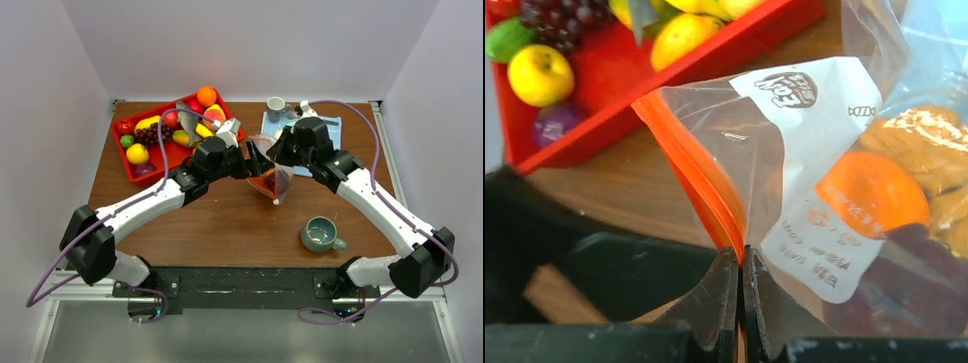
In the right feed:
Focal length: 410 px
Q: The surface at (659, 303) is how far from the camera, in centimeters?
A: Roughly 22 cm
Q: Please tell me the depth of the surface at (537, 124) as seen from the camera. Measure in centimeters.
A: Roughly 53 cm
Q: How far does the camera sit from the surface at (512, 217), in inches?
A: Roughly 8 in
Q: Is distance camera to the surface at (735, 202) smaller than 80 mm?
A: No
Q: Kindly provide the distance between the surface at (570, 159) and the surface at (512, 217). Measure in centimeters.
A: Roughly 38 cm
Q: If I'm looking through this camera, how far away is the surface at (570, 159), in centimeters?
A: Roughly 55 cm
